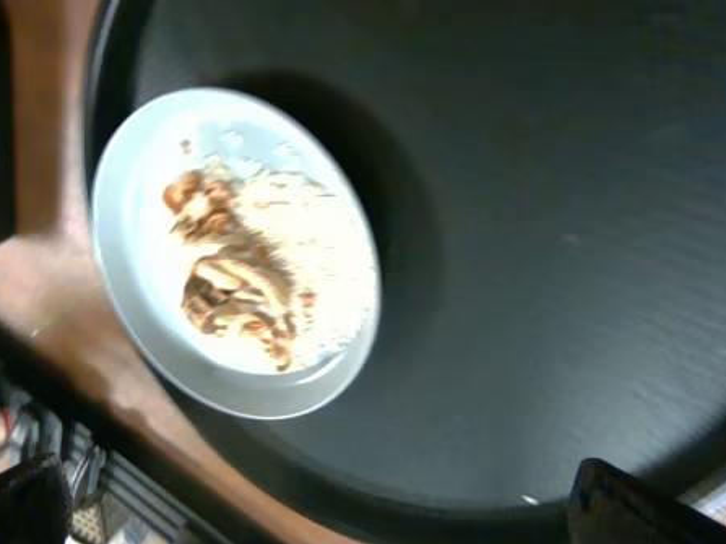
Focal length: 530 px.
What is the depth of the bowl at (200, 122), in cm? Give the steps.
Real size ≈ 18.4 cm
Opposite edges: (158, 98), (314, 410)
Size in pixels = √((314 − 158)² + (410 − 98)²) = 349 px
Depth = focal length × real size / size in pixels = 530 × 18.4 / 349 = 27.9 cm
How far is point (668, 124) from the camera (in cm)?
19.0
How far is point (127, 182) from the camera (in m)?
0.31
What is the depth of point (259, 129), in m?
0.27
